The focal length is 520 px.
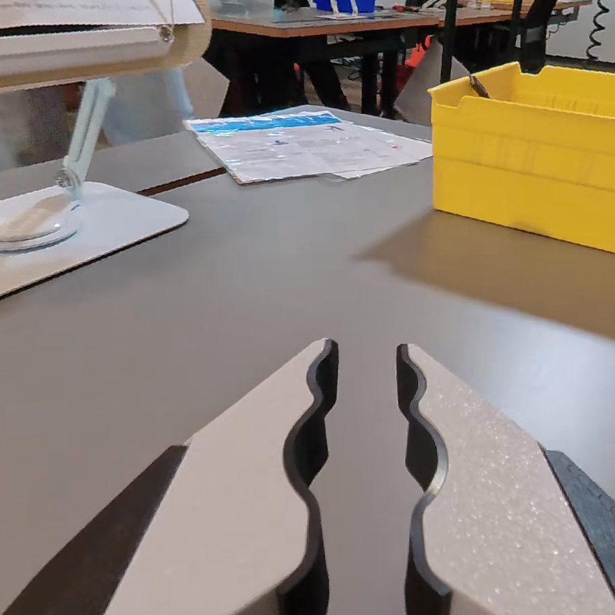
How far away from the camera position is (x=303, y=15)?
2.75 meters

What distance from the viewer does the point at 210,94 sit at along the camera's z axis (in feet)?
9.02

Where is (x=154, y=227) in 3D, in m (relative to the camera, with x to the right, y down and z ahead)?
(-0.124, -0.061, 0.485)

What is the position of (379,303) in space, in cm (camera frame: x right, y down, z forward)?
(5.4, 0.0, 36.8)

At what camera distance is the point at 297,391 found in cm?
10.9

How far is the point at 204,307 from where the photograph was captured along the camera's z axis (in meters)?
0.37

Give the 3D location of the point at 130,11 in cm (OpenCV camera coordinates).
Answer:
(-11.2, -19.1, 40.9)

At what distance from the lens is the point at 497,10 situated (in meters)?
3.65

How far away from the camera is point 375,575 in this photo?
0.19m

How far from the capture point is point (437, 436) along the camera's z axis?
9.3 cm

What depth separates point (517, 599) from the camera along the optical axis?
0.06 metres

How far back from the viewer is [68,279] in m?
0.41

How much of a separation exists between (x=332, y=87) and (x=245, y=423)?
3371 millimetres
